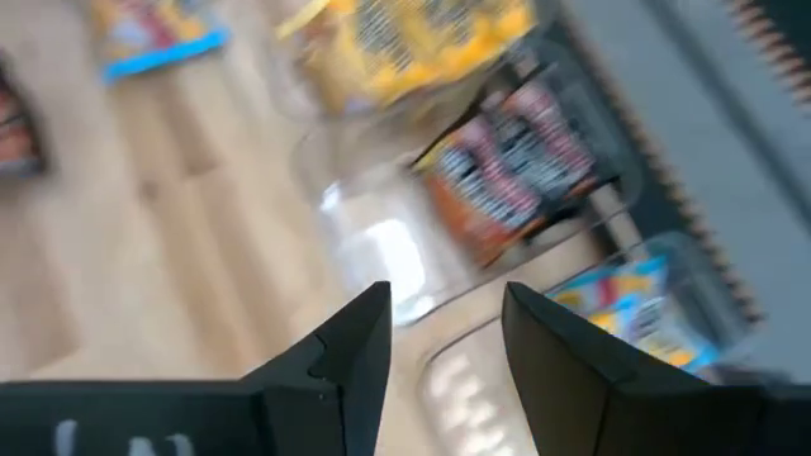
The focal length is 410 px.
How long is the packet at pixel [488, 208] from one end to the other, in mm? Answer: about 119 millimeters
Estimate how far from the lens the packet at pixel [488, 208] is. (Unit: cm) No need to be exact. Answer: about 36 centimeters
